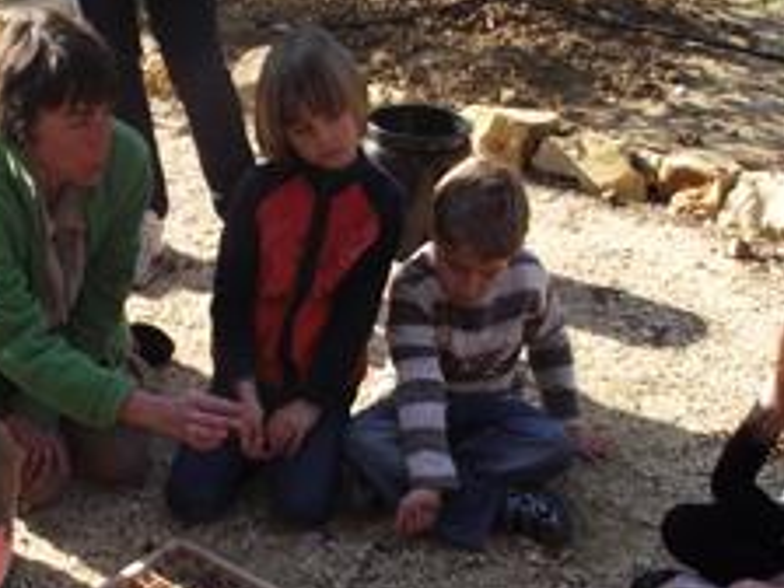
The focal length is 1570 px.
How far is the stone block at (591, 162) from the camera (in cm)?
514.8
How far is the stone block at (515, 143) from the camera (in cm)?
521.5
